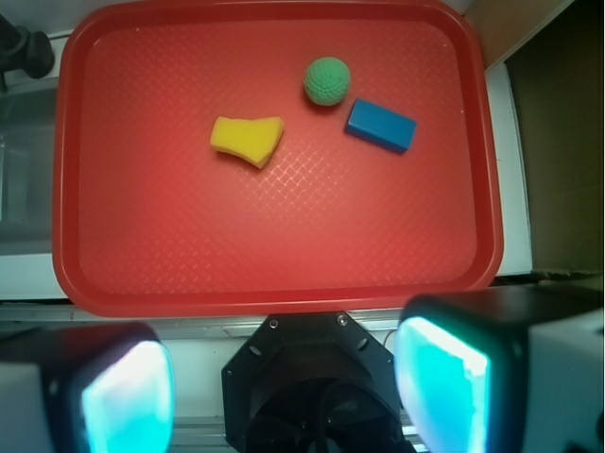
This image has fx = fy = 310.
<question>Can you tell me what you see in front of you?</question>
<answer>I see a red tray holding a green textured ball, a blue rectangular block and a yellow curved piece, with parts of my gripper at the bottom of the view.</answer>
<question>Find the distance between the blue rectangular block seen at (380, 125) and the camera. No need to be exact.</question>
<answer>about 29 cm</answer>
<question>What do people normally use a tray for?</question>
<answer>A tray is normally used for carrying or holding food, drinks or other items.</answer>
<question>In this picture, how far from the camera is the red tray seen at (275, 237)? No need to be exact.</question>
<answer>about 29 cm</answer>
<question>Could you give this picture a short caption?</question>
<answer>Three colourful objects on a red tray</answer>
